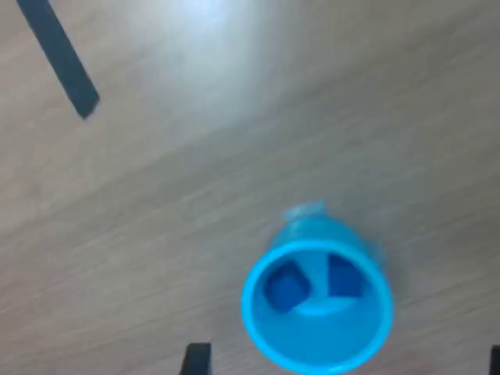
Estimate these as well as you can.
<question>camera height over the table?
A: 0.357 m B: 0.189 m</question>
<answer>A</answer>
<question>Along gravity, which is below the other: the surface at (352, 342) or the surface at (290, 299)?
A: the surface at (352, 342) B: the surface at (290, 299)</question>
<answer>B</answer>
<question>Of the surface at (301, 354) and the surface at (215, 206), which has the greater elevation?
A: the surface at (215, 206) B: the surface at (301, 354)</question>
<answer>B</answer>
